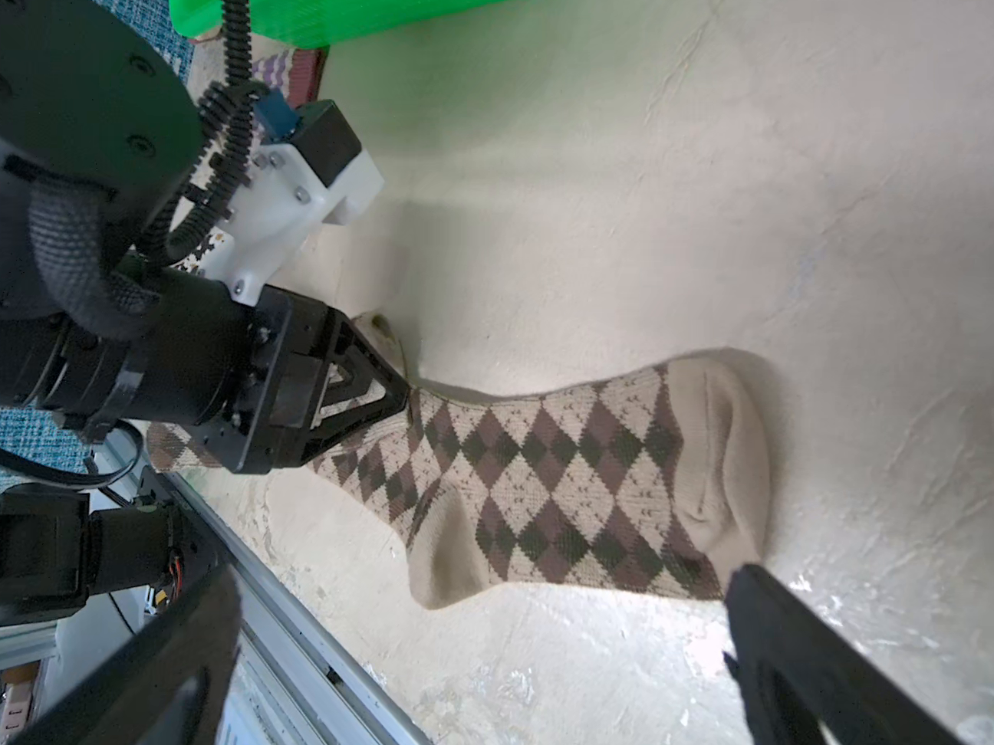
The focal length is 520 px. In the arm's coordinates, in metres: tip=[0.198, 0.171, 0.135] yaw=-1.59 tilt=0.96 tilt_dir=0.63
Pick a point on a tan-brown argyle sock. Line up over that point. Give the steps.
Tan-brown argyle sock: pixel (601, 484)
Spot straight below the gripper: (707, 531)
Error right in the image ≈ -0.043 m
Error up in the image ≈ 0.014 m
Image right, in the arm's axes = (cos(yaw), sin(yaw)) = (cos(-1.59), sin(-1.59)) = (-0.019, -1.000)
Image up, in the arm's axes = (-sin(yaw), cos(yaw)) = (1.000, -0.019)
Move = error right · image right + error up · image up = -0.043 · (-0.019, -1.000) + 0.014 · (1.000, -0.019) = (0.015, 0.043) m
Target = tip + move = (0.198, 0.171) + (0.015, 0.043) = (0.213, 0.214) m
Length of the move = √(0.015² + 0.043²) = 0.046 m
Lined up already (within 0.02 m)? 0.046 ≥ 0.02, so no
